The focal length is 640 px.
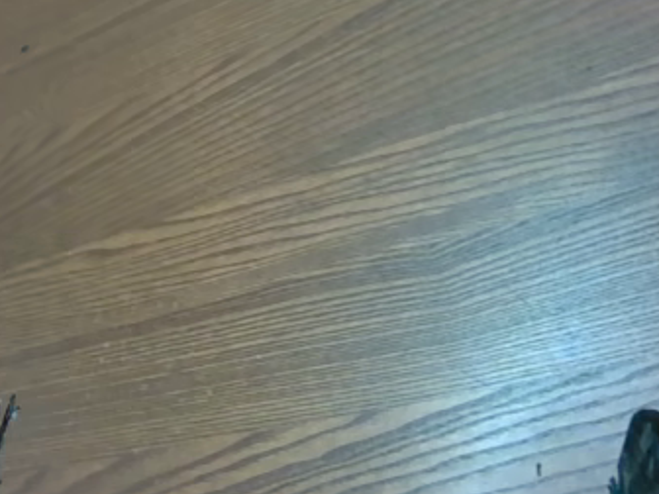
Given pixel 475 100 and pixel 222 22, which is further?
pixel 222 22

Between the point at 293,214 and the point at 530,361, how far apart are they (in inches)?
7.07

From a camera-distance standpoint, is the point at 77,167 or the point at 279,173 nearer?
the point at 279,173

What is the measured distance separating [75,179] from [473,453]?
14.99 inches

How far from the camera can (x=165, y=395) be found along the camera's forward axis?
443 mm

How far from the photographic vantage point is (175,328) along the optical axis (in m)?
0.453

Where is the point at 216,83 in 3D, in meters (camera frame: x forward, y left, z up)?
(0.494, 0.089, 0.130)

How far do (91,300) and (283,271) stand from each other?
16.6cm

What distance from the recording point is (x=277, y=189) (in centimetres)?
44.8

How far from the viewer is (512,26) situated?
407mm

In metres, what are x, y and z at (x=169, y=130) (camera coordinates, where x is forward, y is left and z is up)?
(0.502, 0.128, 0.094)

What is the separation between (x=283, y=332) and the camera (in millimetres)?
419

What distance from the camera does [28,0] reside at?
620 mm

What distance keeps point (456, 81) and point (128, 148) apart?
269 mm

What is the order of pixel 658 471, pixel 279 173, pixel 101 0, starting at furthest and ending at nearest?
pixel 101 0 > pixel 279 173 > pixel 658 471

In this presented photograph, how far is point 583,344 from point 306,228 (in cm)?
18.5

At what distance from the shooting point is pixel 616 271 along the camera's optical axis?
34.9cm

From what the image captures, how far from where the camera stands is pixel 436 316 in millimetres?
382

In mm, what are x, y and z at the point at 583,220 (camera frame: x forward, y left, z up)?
(362, -143, 15)

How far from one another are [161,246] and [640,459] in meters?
0.419

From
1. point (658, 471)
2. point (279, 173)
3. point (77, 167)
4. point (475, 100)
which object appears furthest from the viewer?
point (77, 167)

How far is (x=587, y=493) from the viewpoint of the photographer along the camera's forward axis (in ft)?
1.088

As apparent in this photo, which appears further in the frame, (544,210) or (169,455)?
(169,455)
